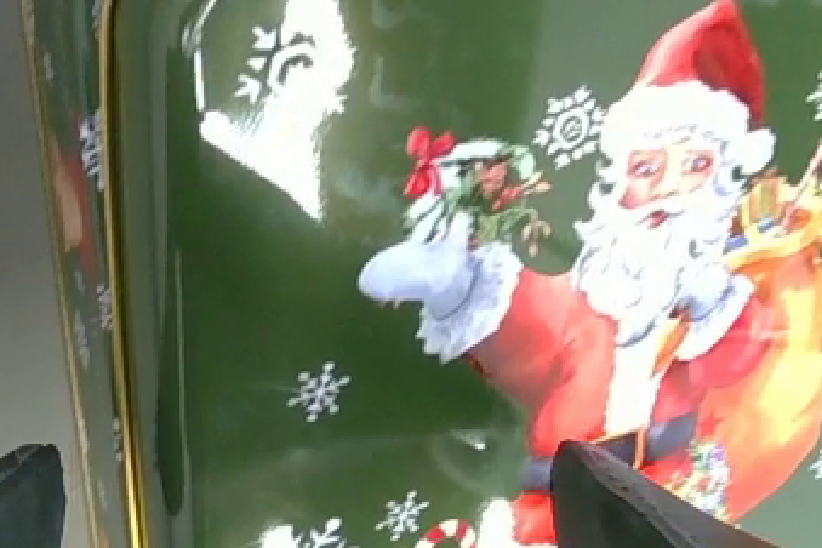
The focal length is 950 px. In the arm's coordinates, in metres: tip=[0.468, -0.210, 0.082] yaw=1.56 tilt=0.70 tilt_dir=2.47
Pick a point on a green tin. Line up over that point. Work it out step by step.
Green tin: at (440, 185)
Going straight down, the gripper lands at: (304, 467)
Offset right in the picture ≈ 0.016 m
Offset up in the picture ≈ 0.045 m
Picture right, in the arm's axes = (cos(yaw), sin(yaw)) = (cos(1.56), sin(1.56)) = (0.011, 1.000)
Picture up, in the arm's axes = (-sin(yaw), cos(yaw)) = (-1.000, 0.011)
Move = offset right · picture right + offset up · picture up = 0.016 · (0.011, 1.000) + 0.045 · (-1.000, 0.011) = (-0.045, 0.016) m
Goal = tip + move = (0.468, -0.210) + (-0.045, 0.016) = (0.423, -0.194) m
Length of the move = √((-0.045)² + 0.016²) = 0.048 m
Lined up before moving (within 0.02 m)? 0.048 ≥ 0.02, so no
